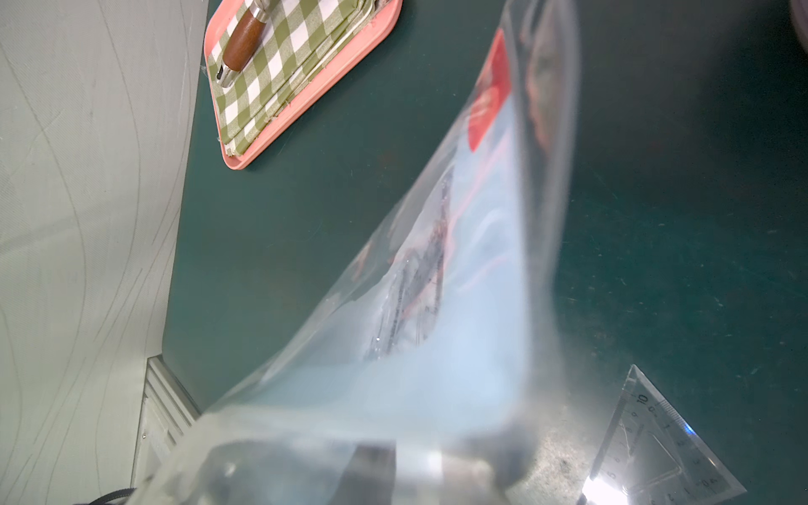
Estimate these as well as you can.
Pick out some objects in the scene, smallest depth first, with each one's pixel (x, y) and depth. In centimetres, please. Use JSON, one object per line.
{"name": "pink tray", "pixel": [383, 22], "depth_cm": 26.6}
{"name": "green checkered cloth", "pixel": [300, 37], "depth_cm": 31.7}
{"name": "brown wooden handle utensil", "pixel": [245, 38], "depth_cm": 33.9}

